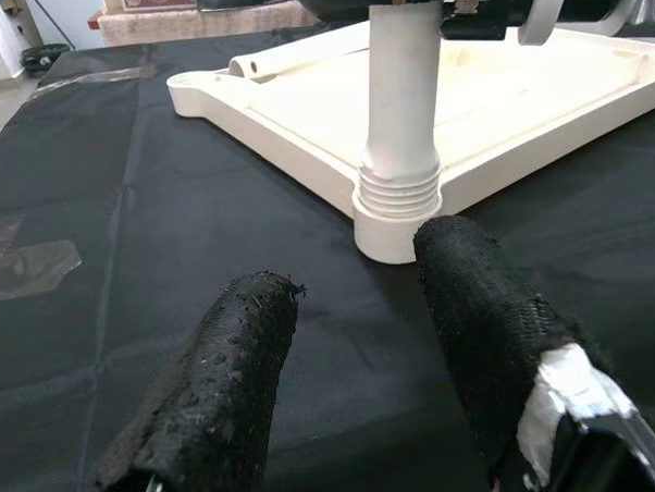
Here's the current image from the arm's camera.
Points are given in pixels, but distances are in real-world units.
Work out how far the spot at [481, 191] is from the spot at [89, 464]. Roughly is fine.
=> Straight line: 27 cm.
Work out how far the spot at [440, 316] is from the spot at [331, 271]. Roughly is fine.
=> Straight line: 19 cm.
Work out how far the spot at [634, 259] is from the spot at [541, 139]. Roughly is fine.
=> Straight line: 11 cm.
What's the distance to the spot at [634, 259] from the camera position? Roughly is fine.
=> 27 cm, roughly.
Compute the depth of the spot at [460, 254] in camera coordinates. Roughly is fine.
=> I'd estimate 8 cm.
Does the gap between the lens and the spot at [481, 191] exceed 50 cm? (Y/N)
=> N.
